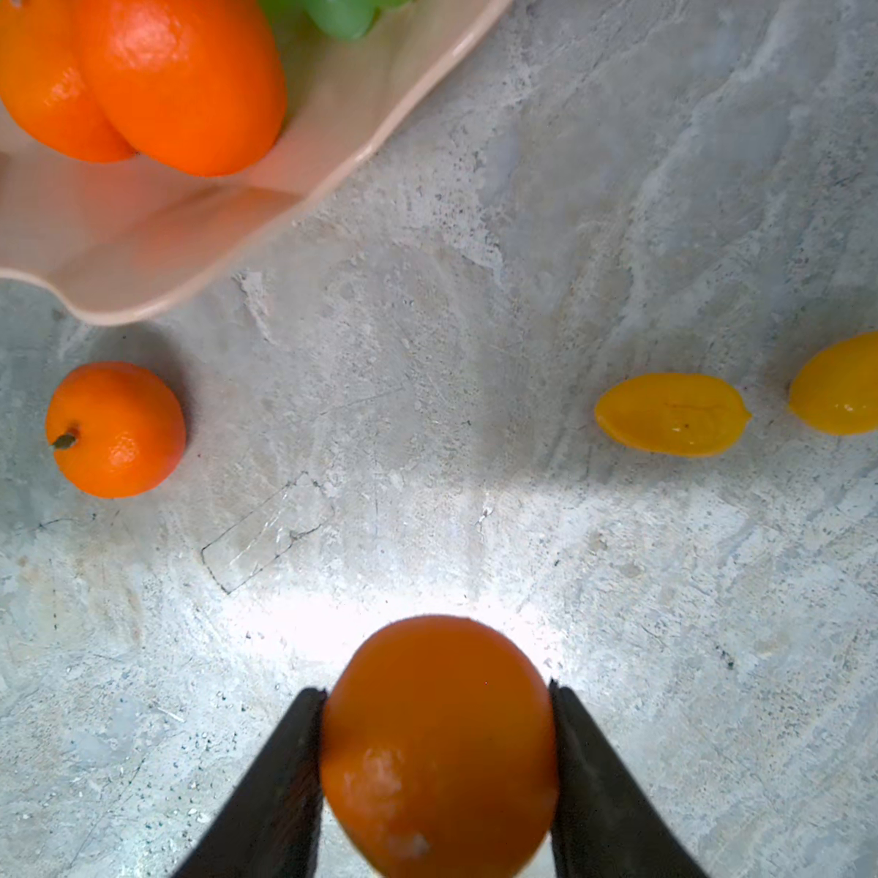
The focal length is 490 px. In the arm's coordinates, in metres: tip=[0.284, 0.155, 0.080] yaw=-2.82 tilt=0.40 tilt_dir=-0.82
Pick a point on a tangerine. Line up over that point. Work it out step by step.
Tangerine: at (440, 748)
Spot straight below the gripper: (427, 714)
Error right in the picture ≈ 0.005 m
Error up in the picture ≈ 0.009 m (measured in the arm's xy plane; from this camera angle, the point appears below the landing spot)
Picture right, in the arm's axes = (cos(yaw), sin(yaw)) = (cos(-2.82), sin(-2.82)) = (-0.949, -0.316)
Picture up, in the arm's axes = (-sin(yaw), cos(yaw)) = (0.316, -0.949)
Move = error right × picture right + error up × picture up = 0.005 × (-0.949, -0.316) + 0.009 × (0.316, -0.949) = (-0.002, -0.010) m
Goal = tip + move = (0.284, 0.155) + (-0.002, -0.010) = (0.282, 0.145) m
Length of the move = √((-0.002)² + (-0.010)²) = 0.010 m
Lined up before moving (within 0.02 m)? 0.010 < 0.02, so yes
